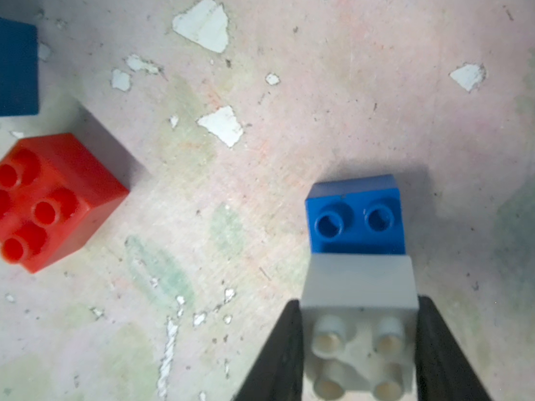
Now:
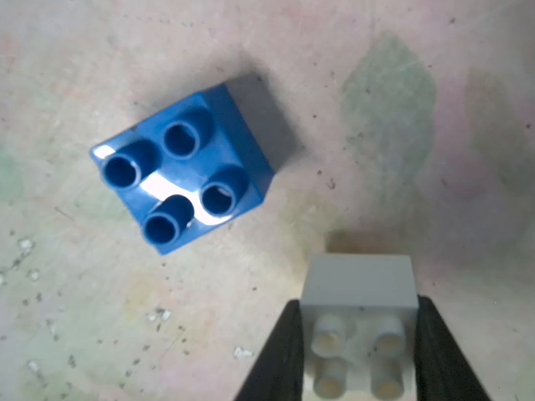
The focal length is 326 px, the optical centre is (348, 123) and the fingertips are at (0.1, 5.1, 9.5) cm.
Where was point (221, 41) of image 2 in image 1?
[413, 163]
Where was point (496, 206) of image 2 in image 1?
out of view
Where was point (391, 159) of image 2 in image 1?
[528, 273]
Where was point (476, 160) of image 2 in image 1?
out of view
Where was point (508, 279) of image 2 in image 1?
out of view
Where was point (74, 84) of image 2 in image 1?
[301, 178]
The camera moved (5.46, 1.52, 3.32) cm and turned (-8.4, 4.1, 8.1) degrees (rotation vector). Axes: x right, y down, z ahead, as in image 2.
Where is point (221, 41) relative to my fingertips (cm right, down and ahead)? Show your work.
In image 1: (413, 163)
Lens distortion: small
Without the rotation = (413, 163) rotated by (8.4, -4.1, -8.1) degrees = (390, 107)
Disparity in x = 390 - 221 = 169 px
Pixels from centre = 390 - 348 = 42 px
Depth = (focal length * move right - pixels from centre * move ahead) / disparity = (326 * 5.46 - 42 * 3.32) / 169 = (1779.96 - 139.44) / 169 = 1640.52 / 169 = 9.7 cm
Right of the camera = (x - centre x) * depth / focal length = (221 - 348) * 9.7 / 326 = -3.8 cm
Down from the camera = (y - centre y) * depth / focal length = (41 - 123) * 9.7 / 326 = -2.4 cm
Offset = (right, down, depth) - fingertips = (-3.8, -2.4, 9.7) - (0.1, 5.1, 9.5) = (-3.9, -7.5, 0.2) cm
Between the fingers? no
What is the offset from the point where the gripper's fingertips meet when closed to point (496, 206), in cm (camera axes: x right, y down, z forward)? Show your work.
In image 1: out of view, so can't triangulate
Depth ~ 11.7 cm
Right of the camera ~ 5.3 cm
Down from the camera ~ 2.8 cm
Offset = (right, down, depth) - fingertips = (5.3, 2.8, 11.7) - (0.1, 5.1, 9.5) = (5.2, -2.3, 2.2) cm
Between the fingers? no
